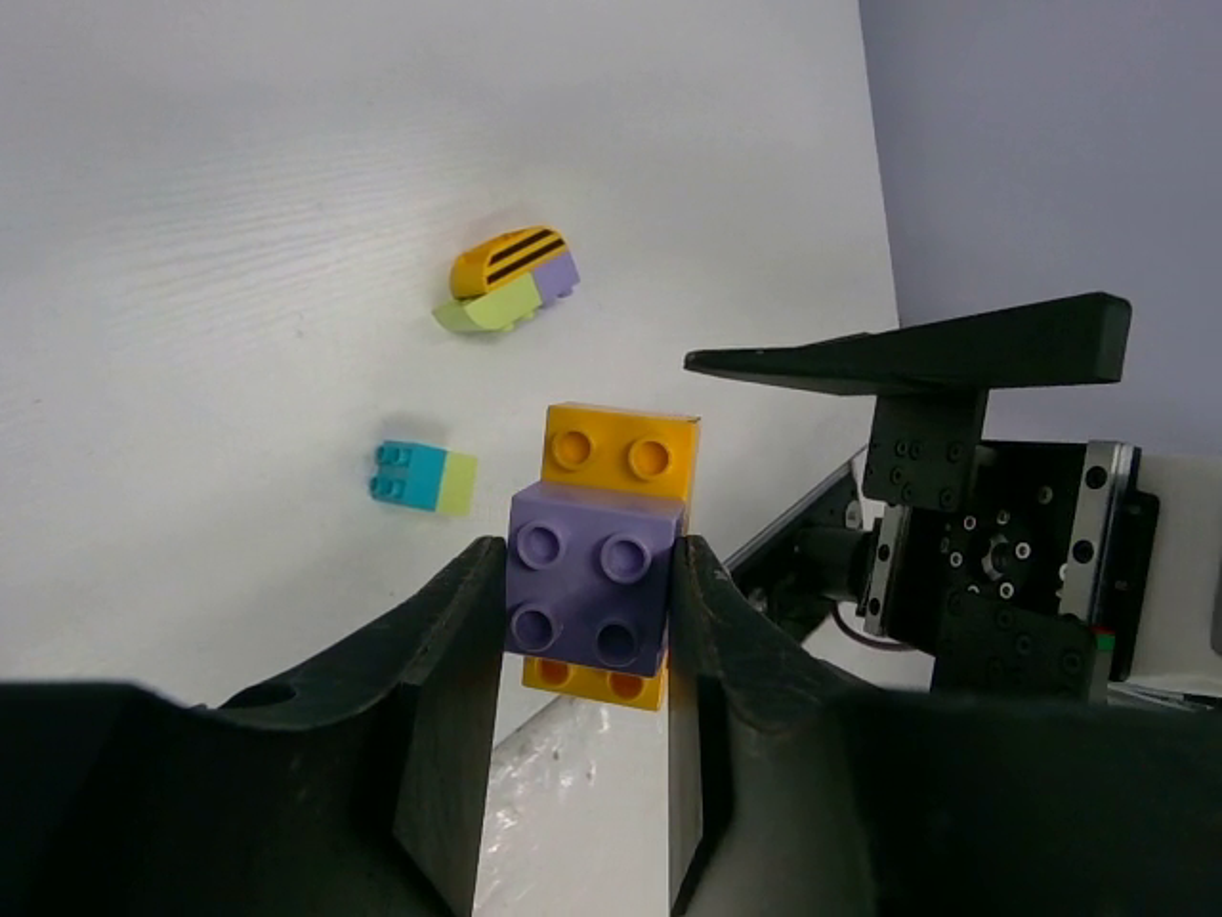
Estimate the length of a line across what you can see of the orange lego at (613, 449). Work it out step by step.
Actual size ≈ 3.1 cm
Endpoints: (544, 441), (693, 459)
Apparent size = √((693 - 544)² + (459 - 441)²) = 150 px
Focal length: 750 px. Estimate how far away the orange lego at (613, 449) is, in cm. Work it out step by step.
Depth = focal length · actual size / apparent size = 750 · 3.1 / 150 = 15.5 cm
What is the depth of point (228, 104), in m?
0.316
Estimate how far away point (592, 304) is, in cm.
47.0
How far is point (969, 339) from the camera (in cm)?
20.8
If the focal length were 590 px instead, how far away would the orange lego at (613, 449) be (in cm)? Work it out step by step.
Depth = focal length · actual size / apparent size = 590 · 3.1 / 150 = 12.2 cm
